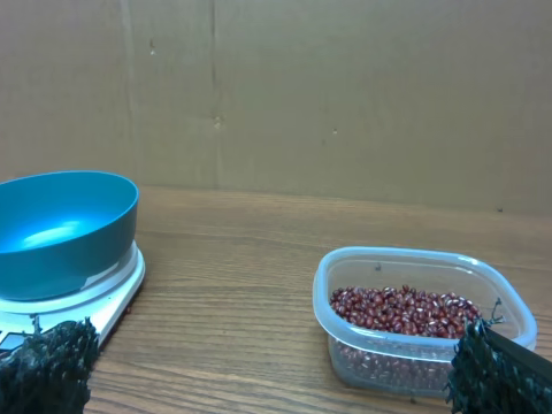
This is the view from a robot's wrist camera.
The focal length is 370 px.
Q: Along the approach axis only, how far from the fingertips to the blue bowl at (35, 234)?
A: To be level with the blue bowl at (35, 234), the gripper must still advance 27.8 cm.
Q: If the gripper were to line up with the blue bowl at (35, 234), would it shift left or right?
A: Relative to my fingers, the blue bowl at (35, 234) is on my left.
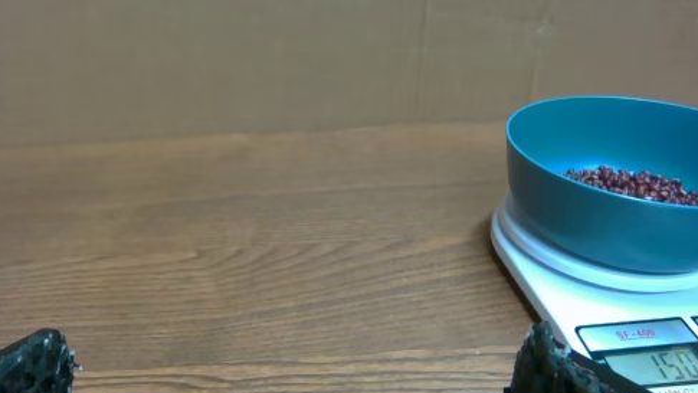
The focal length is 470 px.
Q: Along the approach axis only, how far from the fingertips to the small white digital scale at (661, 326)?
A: To be level with the small white digital scale at (661, 326), the gripper must still advance 14.7 cm.
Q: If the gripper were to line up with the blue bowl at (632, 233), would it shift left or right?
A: Relative to my fingers, the blue bowl at (632, 233) is on my right.
